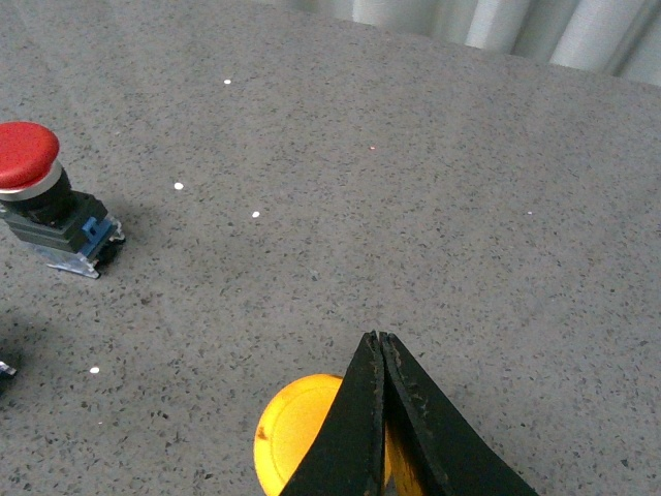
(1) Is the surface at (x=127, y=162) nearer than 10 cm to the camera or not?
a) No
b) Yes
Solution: a)
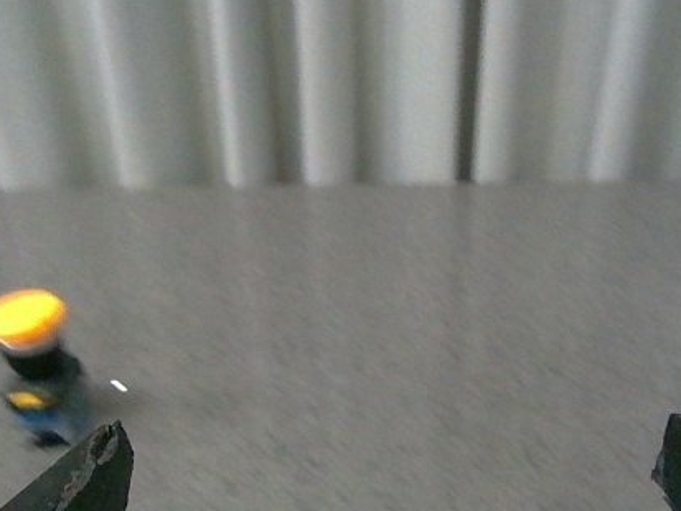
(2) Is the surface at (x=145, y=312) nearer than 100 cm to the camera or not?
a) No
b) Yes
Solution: b)
